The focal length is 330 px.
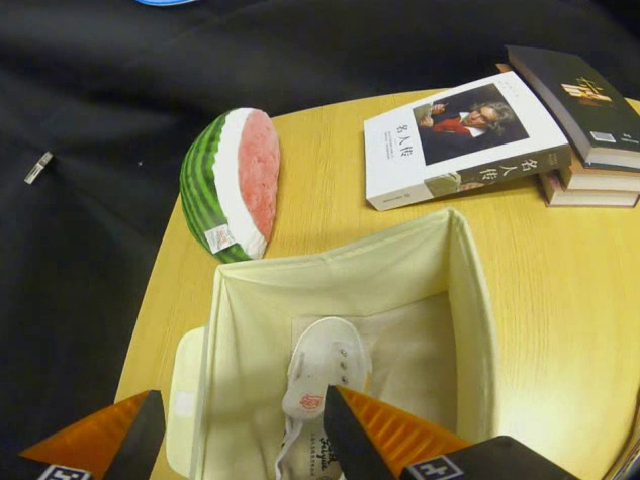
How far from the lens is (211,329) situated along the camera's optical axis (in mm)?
231

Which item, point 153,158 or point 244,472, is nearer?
point 244,472

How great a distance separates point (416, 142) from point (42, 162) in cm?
90.2

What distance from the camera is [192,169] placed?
1.490 feet

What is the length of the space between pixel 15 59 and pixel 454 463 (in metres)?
0.95

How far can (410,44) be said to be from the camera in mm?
528

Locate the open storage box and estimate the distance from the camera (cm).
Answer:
(467,293), 22.0 cm

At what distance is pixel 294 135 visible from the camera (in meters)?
0.59

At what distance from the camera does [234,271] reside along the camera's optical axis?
25.3cm

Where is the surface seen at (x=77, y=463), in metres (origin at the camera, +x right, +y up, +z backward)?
(-0.067, -0.077, -0.056)

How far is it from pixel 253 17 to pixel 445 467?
70.0cm

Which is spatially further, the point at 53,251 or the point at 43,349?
the point at 53,251

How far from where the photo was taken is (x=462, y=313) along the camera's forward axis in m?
0.25

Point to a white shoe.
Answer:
(317, 374)

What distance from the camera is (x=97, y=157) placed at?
0.73m

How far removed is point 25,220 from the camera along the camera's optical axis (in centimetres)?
60.0

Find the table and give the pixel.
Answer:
(579,282)

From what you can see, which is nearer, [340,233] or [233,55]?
[340,233]

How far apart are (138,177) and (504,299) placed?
36.04 inches

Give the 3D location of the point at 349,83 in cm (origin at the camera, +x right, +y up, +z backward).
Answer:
(7.9, 37.2, -62.2)
